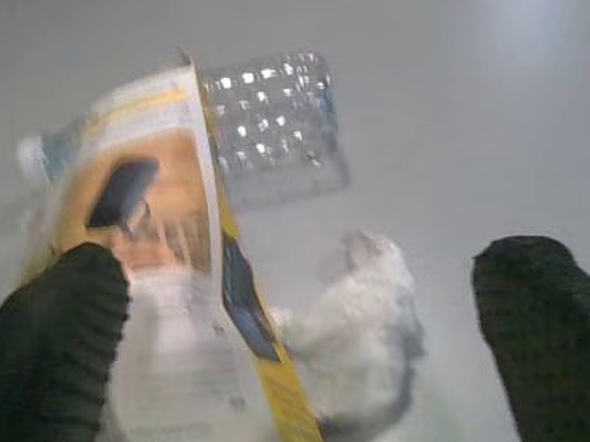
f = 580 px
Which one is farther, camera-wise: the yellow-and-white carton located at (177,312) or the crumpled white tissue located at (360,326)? That's the crumpled white tissue.
